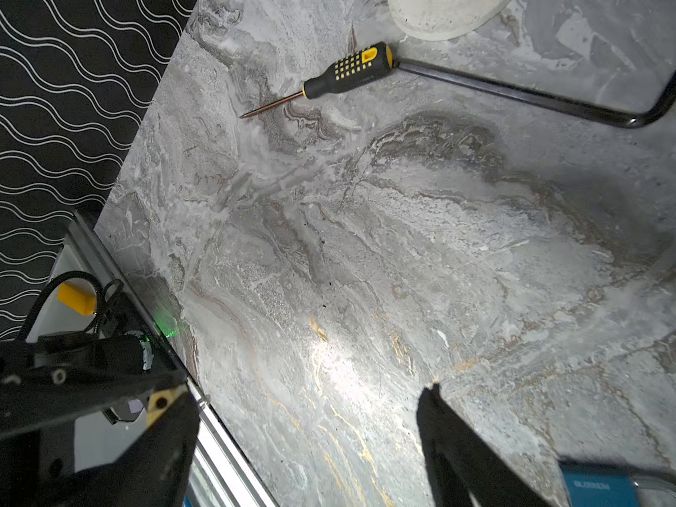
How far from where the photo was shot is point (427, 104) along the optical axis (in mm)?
274

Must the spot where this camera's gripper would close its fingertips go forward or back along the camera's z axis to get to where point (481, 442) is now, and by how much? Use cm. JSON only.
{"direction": "back", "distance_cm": 2.0}

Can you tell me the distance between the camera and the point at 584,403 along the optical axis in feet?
0.738

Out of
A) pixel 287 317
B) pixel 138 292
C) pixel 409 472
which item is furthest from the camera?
pixel 138 292

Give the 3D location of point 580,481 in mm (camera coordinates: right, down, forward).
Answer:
(160, 142, 213)

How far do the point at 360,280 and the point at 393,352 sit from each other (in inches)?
2.72

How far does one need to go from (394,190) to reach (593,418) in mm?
214

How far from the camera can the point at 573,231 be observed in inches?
9.15

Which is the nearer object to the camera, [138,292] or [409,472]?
[409,472]

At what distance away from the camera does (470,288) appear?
0.253 meters

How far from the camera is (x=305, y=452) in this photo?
11.59 inches

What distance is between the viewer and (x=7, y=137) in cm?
35.0

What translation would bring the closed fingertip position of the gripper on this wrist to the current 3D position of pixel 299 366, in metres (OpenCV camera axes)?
(-0.031, 0.064, 0.208)

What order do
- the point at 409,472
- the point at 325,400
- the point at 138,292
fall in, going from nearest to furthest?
the point at 409,472, the point at 325,400, the point at 138,292

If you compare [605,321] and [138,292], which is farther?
[138,292]

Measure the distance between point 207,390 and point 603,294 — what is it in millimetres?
395

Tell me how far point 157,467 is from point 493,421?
25.2 centimetres

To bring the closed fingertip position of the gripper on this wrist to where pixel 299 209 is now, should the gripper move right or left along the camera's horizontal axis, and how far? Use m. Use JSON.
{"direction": "left", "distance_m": 0.033}

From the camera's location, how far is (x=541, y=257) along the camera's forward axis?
9.37 inches

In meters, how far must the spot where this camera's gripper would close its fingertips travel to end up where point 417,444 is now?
0.211

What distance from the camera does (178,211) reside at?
38.2cm

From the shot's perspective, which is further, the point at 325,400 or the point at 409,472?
the point at 325,400

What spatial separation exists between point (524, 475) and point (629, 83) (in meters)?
0.279

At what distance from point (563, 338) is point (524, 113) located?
167 mm

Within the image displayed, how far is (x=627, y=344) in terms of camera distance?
8.63 inches

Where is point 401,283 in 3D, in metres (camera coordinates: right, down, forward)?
(0.056, 0.026, 0.272)

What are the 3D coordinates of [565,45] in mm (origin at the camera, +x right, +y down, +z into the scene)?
(176, -153, 241)
